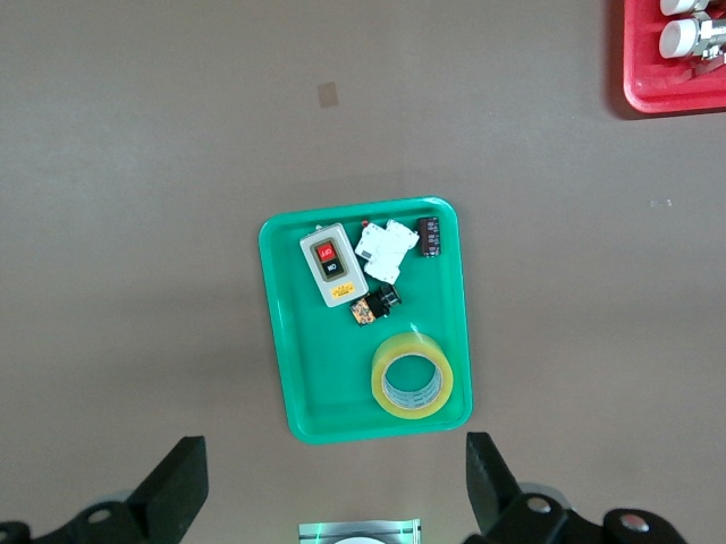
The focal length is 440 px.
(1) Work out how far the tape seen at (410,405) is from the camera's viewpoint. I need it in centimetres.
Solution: 61.2 centimetres
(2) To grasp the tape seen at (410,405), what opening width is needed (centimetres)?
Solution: 10.7 centimetres
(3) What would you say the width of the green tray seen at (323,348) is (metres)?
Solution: 0.262 metres
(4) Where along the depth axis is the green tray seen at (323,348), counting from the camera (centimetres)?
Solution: 63.4 centimetres
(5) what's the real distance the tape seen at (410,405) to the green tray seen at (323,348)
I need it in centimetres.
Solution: 14.5 centimetres
